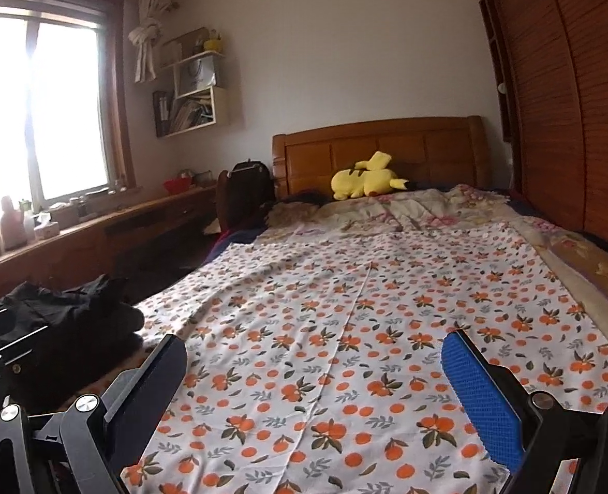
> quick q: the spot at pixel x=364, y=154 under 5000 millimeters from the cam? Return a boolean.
true
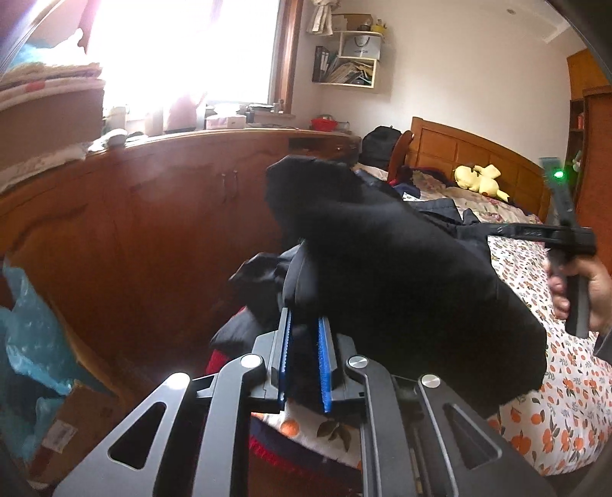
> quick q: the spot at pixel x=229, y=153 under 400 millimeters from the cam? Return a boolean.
false
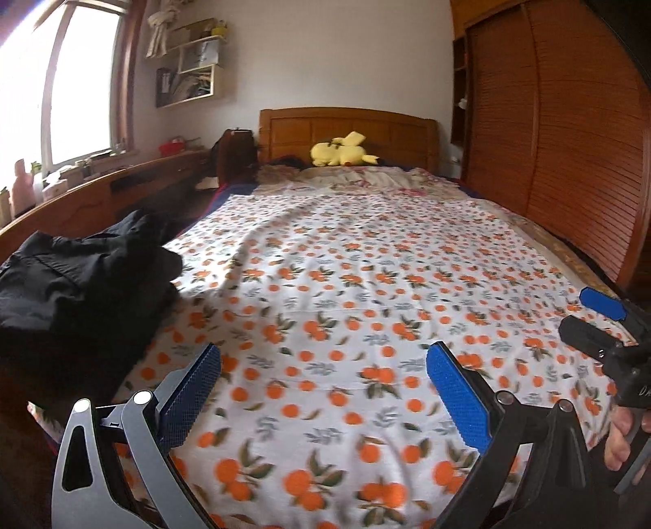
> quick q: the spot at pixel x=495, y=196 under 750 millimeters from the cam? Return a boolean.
false
